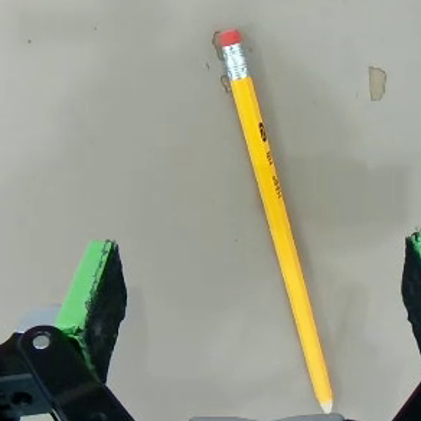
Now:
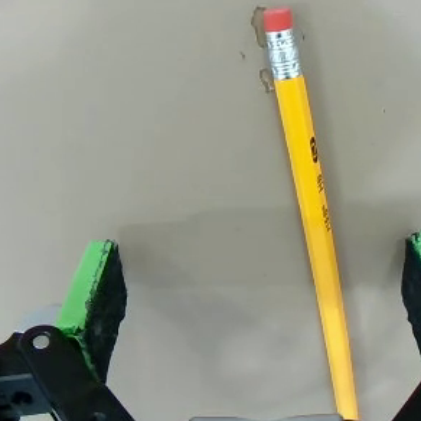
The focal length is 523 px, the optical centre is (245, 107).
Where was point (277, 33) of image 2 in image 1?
[230, 47]
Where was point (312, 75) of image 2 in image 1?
[258, 78]
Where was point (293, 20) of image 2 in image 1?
[241, 38]
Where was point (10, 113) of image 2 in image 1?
[37, 118]
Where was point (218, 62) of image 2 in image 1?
[190, 72]
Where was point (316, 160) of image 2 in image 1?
[265, 140]
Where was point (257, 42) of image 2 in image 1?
[217, 56]
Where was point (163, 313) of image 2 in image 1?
[156, 282]
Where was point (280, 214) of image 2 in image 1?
[243, 188]
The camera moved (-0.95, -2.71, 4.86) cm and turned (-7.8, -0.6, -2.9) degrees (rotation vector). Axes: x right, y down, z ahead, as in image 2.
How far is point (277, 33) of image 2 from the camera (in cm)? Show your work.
In image 1: (230, 47)
Lens distortion: small
Corrected for the turn = (230, 47) rotated by (7.8, 0.6, 2.9) degrees = (240, -27)
Disparity in y = -27 − 33 = -60 px
Pixels from centre = -27 − 107 = -134 px
Depth = (focal length × move down − pixels from centre × move ahead) / disparity = (523 × (-2.71) − (-134) × 4.86) / (-60) = (-1417.33 − (-651.24)) / (-60) = -766.09 / (-60) = 12.8 cm
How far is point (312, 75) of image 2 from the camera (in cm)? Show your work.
In image 1: (258, 78)
Lens distortion: small
Corrected for the turn = (258, 78) rotated by (7.8, 0.6, 2.9) degrees = (267, 6)
Disparity in y = 6 − 75 = -69 px
Pixels from centre = 6 − 107 = -101 px
Depth = (focal length × move down − pixels from centre × move ahead) / disparity = (523 × (-2.71) − (-101) × 4.86) / (-69) = (-1417.33 − (-490.86)) / (-69) = -926.47 / (-69) = 13.4 cm
